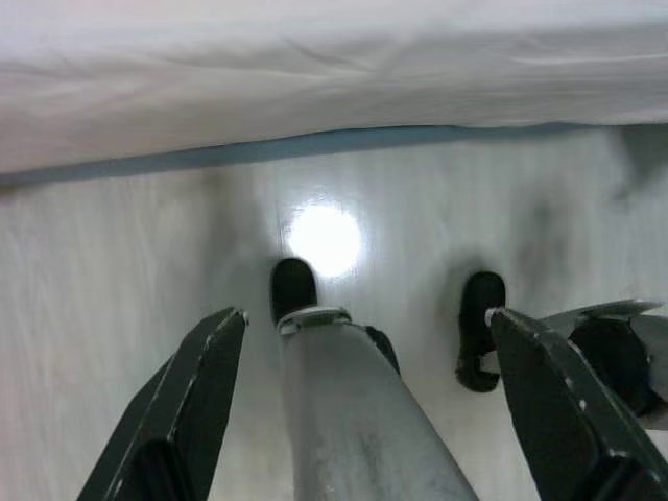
Guess how far the point at 265,33 is from the lens.
[A] 55 in
[B] 9 in
[C] 31 in
[D] 17 in
B
Camera-wise, the point at 419,28 or the point at 84,271, which is closer?
[A] the point at 84,271
[B] the point at 419,28
B
Where along the depth axis is the point at 91,207, counting from the camera?
[A] 24 in
[B] 16 in
A
what depth is the point at 538,218 at
[A] 27 in
[B] 7 in
[C] 14 in
A
Find the depth of the point at 602,221.
[A] 7 in
[B] 54 in
[C] 27 in
[D] 14 in
C
At what distance from the camera does the point at 487,197 appear?
[A] 43 in
[B] 26 in
[C] 113 in
[D] 70 in
B
Say how far the point at 84,271 is from the point at 91,207.
[A] 4 in
[B] 3 in
A
